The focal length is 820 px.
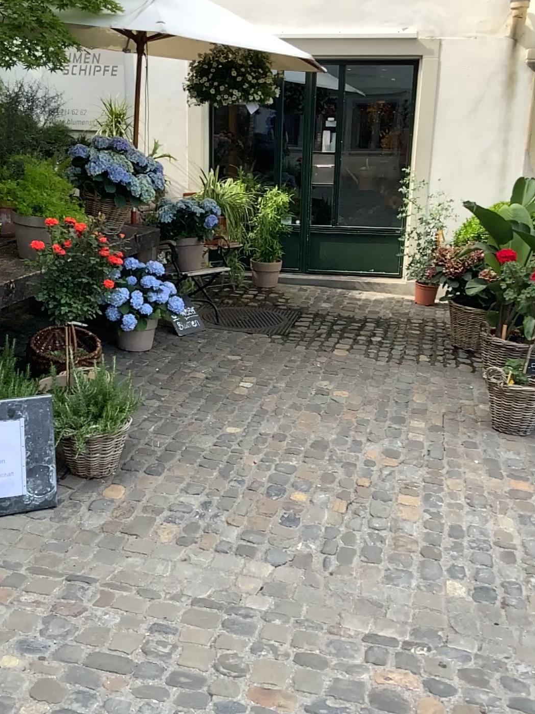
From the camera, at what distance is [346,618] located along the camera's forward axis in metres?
2.68

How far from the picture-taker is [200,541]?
10.2ft

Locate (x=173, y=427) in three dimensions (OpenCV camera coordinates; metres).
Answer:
(-0.48, 0.35, 4.16)

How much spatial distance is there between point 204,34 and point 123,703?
393 centimetres

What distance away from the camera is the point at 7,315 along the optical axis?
3883 millimetres

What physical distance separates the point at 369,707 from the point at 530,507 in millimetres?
1602

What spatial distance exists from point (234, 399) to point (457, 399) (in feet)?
4.35

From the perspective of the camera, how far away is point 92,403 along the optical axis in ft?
11.7

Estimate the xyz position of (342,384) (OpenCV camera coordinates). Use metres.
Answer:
(0.45, 0.17, 4.94)

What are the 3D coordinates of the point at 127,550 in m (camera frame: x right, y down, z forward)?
(-0.52, 0.71, 3.01)

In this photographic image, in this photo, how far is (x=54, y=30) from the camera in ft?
12.7

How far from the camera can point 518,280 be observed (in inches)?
173

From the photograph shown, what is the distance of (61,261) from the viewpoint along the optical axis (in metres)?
3.62

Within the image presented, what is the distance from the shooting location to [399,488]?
368cm

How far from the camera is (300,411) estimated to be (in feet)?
14.7

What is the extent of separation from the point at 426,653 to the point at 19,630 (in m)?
1.24

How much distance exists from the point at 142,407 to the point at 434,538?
1803mm

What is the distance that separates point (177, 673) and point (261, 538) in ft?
2.93
